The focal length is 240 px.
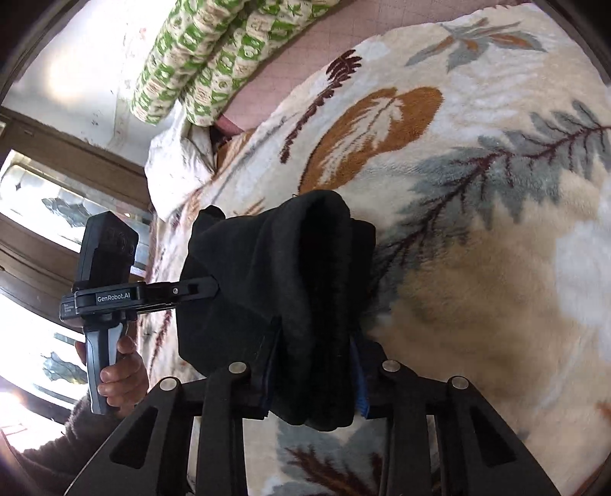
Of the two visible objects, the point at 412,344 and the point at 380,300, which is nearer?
the point at 412,344

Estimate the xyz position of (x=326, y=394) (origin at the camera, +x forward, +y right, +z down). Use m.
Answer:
(0.100, 0.007, 0.063)

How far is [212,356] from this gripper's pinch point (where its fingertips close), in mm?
101

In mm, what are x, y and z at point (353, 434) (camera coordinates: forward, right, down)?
(103, 23, 95)

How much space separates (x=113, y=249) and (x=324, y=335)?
232 mm

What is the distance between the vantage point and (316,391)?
101 millimetres

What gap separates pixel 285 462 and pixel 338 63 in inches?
18.67

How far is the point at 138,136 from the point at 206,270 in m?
1.291

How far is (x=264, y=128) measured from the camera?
398 millimetres

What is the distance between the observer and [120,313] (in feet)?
0.519

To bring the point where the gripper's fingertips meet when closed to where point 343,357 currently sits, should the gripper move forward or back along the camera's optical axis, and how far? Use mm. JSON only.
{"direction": "back", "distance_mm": 27}

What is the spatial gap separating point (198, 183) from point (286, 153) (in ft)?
1.165

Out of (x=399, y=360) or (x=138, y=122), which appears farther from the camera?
(x=138, y=122)

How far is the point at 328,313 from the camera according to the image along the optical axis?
0.106 meters

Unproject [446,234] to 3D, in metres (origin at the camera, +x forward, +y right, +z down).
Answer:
(0.107, 0.070, -0.014)

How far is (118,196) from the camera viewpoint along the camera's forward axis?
0.949m

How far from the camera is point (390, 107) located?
16.5 cm

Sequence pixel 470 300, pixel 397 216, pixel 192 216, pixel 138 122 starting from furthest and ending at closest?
pixel 138 122, pixel 192 216, pixel 397 216, pixel 470 300

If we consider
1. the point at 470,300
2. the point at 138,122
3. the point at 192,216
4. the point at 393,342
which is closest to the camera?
the point at 470,300

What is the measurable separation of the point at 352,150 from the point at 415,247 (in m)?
0.107

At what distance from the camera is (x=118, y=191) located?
0.945 metres

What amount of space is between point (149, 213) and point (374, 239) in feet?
4.546

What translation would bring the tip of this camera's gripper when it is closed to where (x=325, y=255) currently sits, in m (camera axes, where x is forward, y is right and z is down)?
(-0.021, 0.005, -0.040)

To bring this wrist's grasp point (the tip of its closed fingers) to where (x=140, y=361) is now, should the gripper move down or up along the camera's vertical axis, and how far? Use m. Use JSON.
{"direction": "down", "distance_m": 0.068}

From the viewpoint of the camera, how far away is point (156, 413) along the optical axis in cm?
5.0

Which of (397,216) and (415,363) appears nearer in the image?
(415,363)

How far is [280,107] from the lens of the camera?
14.90 inches
